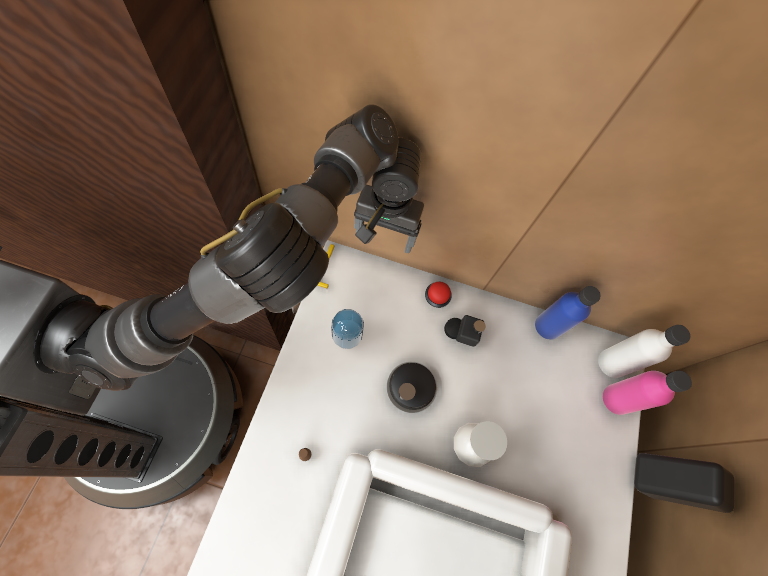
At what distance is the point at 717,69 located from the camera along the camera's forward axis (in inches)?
19.53

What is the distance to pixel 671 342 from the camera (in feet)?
2.834

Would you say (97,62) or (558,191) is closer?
(97,62)

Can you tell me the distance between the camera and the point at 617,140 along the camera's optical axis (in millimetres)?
616

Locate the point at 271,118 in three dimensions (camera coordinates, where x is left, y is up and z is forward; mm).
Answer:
(192, 290, 793)

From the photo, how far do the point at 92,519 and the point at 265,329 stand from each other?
0.839 metres

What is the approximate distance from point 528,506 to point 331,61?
2.679 feet

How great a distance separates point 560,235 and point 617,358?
0.347 m

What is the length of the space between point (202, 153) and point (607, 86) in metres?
0.580

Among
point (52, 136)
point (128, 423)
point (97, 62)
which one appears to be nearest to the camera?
point (97, 62)

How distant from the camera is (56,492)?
1544mm

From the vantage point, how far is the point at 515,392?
1.032 m

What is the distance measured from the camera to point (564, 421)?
1.017m

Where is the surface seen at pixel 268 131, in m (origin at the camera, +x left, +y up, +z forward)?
(0.206, 0.279, 0.827)

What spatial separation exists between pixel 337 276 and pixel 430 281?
0.734ft

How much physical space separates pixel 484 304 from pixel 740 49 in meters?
0.706

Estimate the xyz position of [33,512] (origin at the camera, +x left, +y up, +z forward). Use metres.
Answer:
(1.147, -0.735, 1.516)

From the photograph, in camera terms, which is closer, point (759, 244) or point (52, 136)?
point (759, 244)

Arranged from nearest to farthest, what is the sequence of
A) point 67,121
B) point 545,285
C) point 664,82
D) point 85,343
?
point 664,82, point 85,343, point 67,121, point 545,285

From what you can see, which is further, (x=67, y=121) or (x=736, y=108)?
(x=67, y=121)

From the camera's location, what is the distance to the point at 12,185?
1061 mm

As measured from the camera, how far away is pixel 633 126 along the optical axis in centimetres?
59.0

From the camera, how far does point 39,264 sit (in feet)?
5.647
